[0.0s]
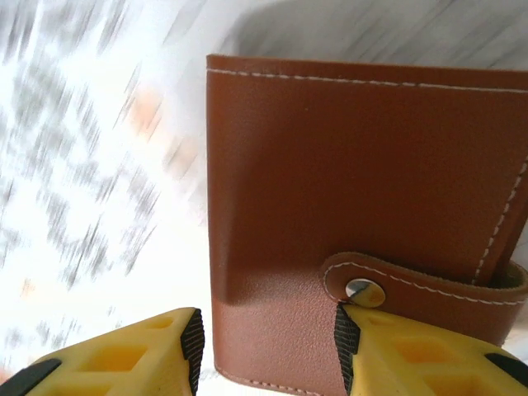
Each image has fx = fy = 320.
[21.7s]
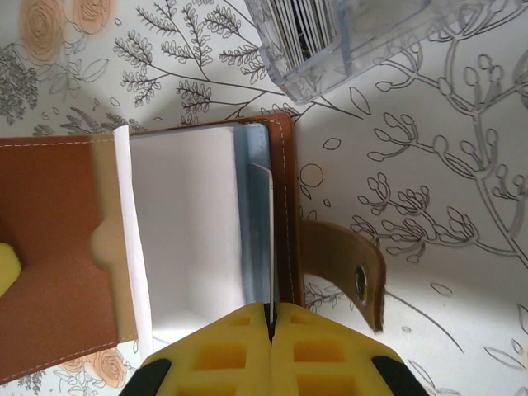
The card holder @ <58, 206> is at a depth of 136 mm.
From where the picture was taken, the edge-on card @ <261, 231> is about 115 mm away.
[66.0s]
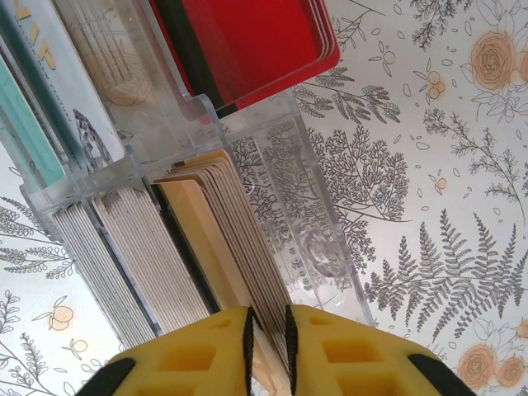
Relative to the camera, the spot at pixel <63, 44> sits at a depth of 93 mm.
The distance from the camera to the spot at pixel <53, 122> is 104 mm.
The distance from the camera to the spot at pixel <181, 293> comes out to 104 mm.
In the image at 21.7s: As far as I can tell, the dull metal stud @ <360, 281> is 116 mm from the camera.
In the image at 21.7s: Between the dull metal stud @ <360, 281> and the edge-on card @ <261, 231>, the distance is 40 mm.
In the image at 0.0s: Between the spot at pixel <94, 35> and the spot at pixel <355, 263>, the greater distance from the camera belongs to the spot at pixel <94, 35>.
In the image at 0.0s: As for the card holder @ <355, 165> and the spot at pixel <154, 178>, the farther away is the spot at pixel <154, 178>.
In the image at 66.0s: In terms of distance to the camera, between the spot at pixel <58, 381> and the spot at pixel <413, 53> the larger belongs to the spot at pixel <413, 53>.
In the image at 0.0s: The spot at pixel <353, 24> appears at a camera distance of 75 mm.
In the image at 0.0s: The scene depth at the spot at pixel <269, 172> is 78 mm.
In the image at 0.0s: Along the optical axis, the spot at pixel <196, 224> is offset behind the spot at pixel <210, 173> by 28 mm.
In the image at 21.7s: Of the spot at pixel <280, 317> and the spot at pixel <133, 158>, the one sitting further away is the spot at pixel <133, 158>.
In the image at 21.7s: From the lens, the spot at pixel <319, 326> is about 75 mm away.
